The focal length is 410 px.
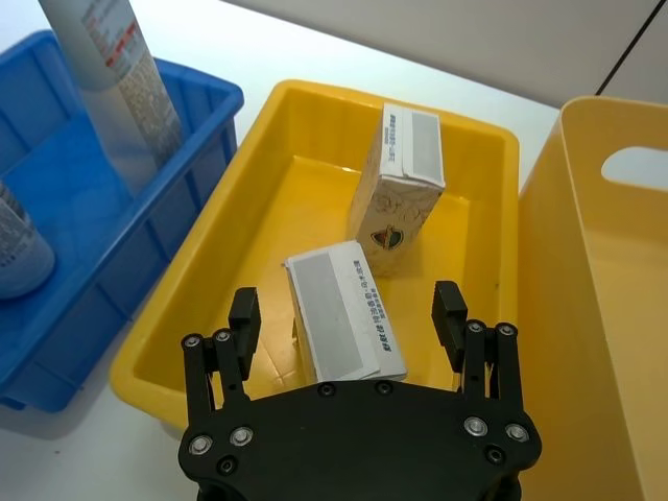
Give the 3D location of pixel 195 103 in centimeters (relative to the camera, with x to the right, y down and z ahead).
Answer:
(-10.4, -10.8, 30.2)

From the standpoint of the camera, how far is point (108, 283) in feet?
0.74

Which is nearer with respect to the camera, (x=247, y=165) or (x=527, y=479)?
(x=527, y=479)

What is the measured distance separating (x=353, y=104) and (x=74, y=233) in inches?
8.57

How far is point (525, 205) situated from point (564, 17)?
8.89 inches

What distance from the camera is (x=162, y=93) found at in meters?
0.25

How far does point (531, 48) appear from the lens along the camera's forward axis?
0.40 metres

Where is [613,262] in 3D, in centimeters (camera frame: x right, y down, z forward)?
(21.3, 1.0, 31.2)

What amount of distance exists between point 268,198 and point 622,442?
0.822ft

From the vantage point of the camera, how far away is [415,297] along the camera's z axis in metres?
0.28

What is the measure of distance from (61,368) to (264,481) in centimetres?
17.5

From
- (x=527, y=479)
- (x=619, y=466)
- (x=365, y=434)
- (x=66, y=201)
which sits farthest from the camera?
(x=66, y=201)

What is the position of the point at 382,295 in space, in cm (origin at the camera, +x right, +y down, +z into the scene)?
(3.2, 3.2, 27.8)

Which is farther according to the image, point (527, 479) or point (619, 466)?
point (527, 479)

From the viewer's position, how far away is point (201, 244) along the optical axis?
0.22 meters

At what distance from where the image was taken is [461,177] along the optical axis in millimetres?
315

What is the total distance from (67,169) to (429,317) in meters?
0.30

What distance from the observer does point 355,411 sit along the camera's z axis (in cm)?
11.1

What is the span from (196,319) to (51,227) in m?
0.15

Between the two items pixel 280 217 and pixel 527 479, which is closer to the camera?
pixel 527 479

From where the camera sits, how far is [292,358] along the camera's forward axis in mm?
253

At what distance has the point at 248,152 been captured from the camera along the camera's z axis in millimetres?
258

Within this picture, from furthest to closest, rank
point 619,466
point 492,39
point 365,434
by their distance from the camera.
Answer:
point 492,39
point 619,466
point 365,434
